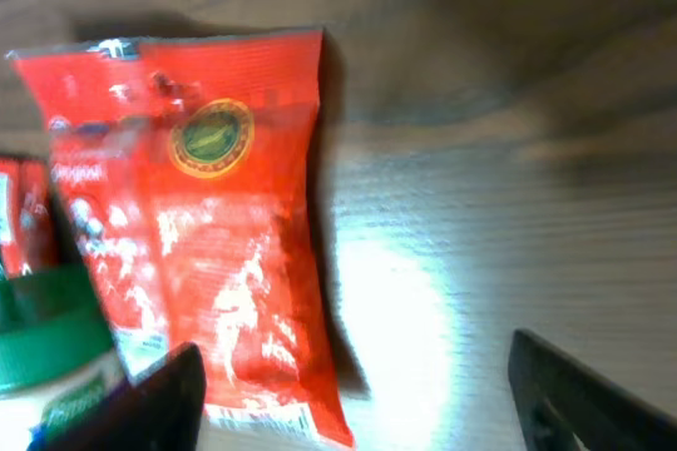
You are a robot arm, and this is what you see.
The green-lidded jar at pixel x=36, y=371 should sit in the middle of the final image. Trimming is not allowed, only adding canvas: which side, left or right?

Left.

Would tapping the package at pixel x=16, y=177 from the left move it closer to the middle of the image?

Yes.

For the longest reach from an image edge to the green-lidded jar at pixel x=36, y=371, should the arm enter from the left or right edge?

Right.

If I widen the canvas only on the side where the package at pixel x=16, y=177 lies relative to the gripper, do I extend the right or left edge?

Left.

